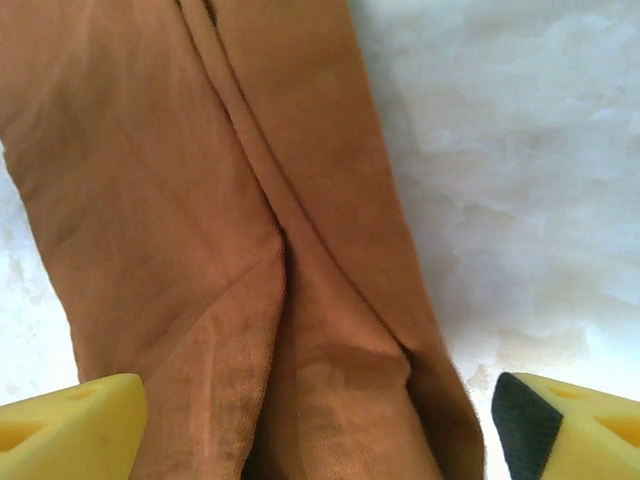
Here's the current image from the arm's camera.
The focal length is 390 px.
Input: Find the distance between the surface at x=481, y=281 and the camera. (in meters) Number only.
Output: 0.157
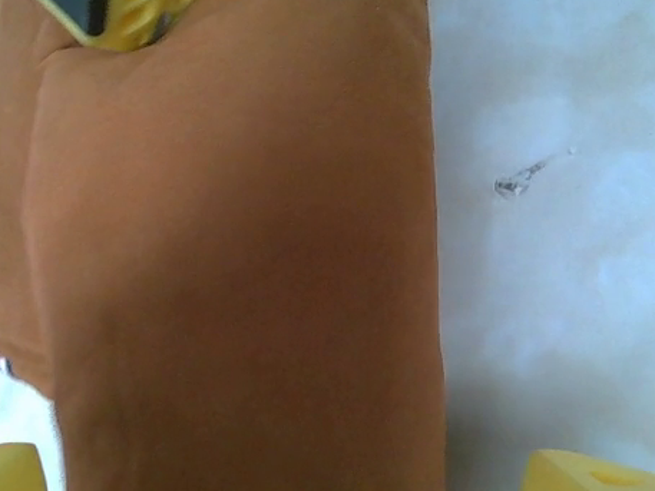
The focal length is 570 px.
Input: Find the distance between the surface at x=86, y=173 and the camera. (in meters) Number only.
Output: 0.124
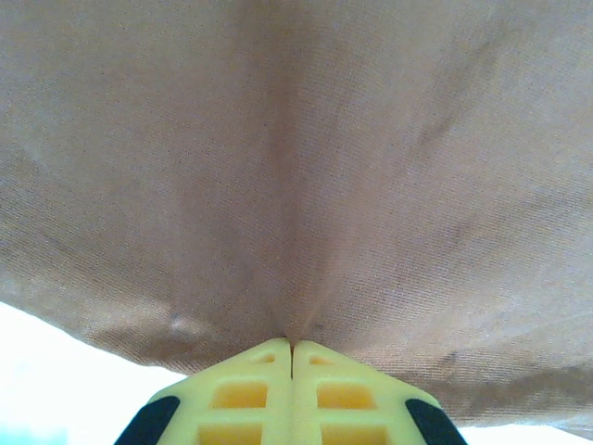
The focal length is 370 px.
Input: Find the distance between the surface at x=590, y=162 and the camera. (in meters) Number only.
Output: 0.095
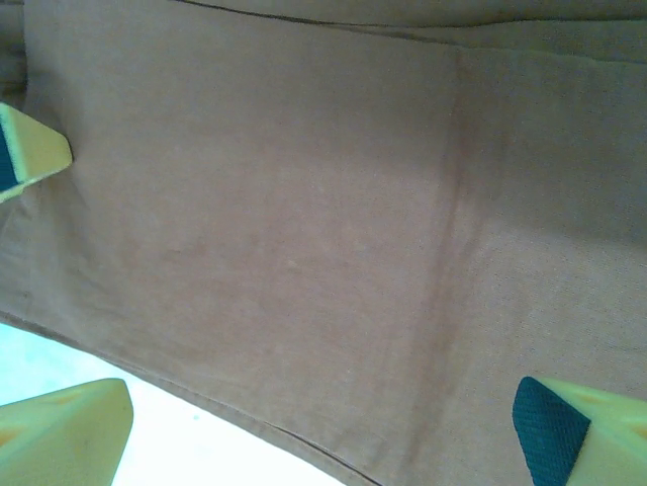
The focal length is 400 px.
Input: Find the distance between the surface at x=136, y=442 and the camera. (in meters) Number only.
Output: 0.261
